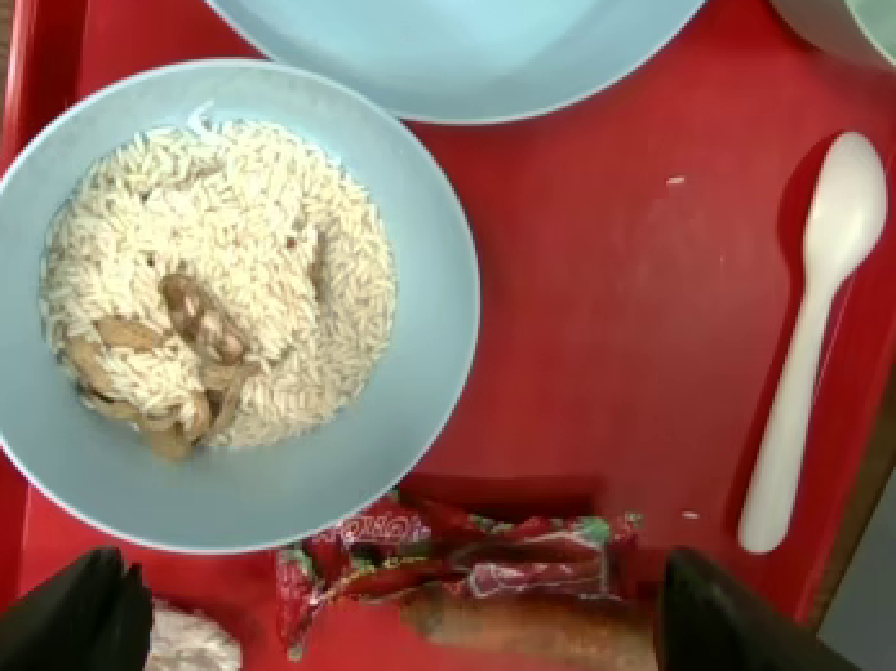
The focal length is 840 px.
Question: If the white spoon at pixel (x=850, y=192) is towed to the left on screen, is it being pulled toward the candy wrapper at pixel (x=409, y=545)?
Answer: yes

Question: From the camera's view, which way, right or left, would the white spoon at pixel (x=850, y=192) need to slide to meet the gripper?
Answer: left

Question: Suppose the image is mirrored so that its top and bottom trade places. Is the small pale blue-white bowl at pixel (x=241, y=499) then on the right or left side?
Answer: left

